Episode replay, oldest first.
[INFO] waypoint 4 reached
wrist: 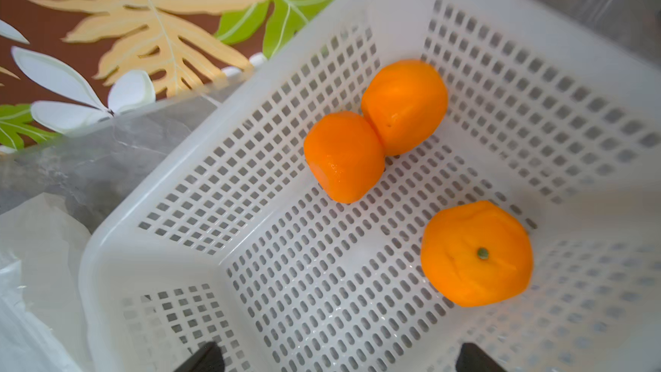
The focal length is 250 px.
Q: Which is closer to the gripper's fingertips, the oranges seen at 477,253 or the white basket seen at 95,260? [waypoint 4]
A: the oranges
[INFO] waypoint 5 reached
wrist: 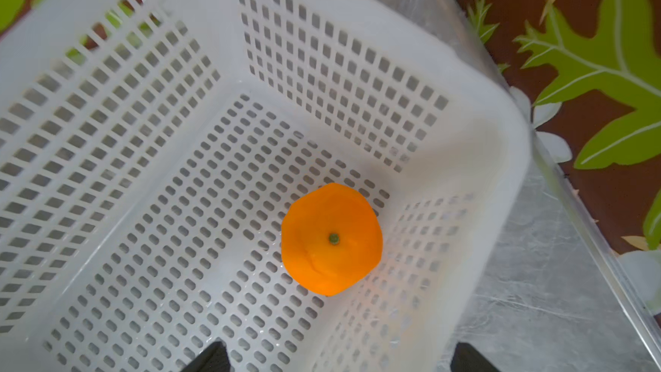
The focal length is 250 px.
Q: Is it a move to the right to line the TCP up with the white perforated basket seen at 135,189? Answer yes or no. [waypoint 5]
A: no
